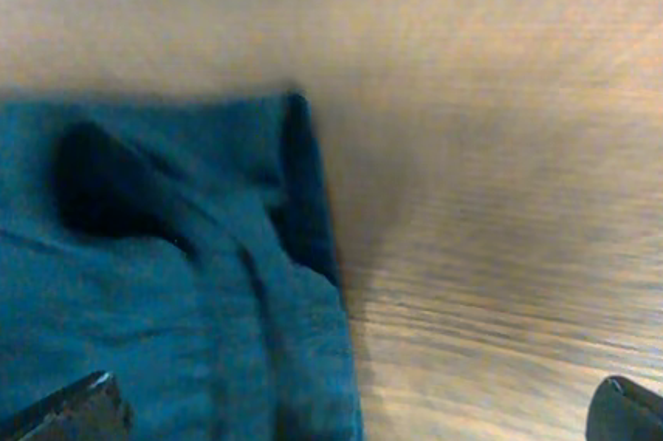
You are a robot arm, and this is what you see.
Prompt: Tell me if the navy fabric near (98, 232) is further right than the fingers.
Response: Nope.

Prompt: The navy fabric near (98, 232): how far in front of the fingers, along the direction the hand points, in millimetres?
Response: Still 90 mm.

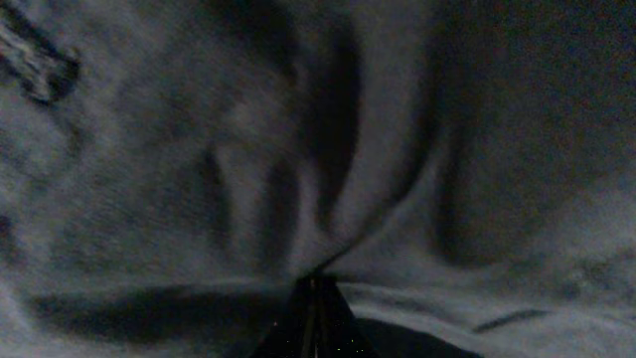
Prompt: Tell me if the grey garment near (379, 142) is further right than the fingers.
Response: Yep.

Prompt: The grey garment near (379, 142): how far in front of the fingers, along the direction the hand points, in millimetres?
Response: Still 6 mm.

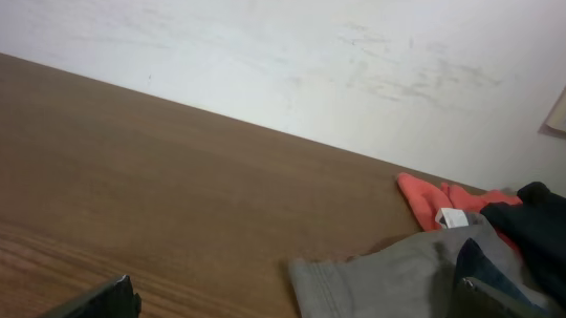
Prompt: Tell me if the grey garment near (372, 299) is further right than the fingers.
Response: Yep.

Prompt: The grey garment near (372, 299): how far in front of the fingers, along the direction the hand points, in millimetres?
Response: Still 172 mm.

